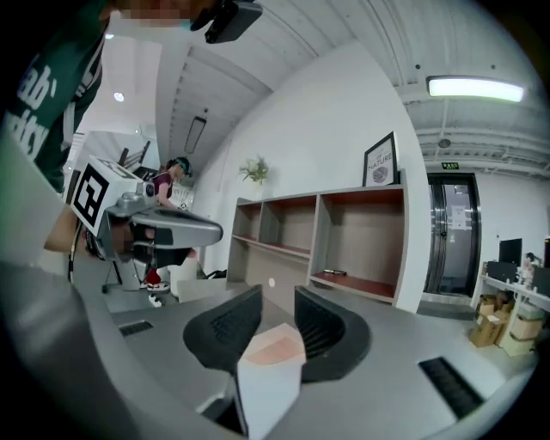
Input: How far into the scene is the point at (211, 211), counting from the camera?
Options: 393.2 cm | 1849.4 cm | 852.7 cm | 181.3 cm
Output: 181.3 cm
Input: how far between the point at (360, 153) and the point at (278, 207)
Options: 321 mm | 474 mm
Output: 474 mm
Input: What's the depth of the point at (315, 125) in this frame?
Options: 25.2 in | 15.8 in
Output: 25.2 in
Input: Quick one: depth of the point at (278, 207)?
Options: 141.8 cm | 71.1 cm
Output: 71.1 cm
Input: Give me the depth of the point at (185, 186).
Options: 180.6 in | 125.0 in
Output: 180.6 in
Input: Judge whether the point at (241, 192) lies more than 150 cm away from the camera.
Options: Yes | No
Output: No
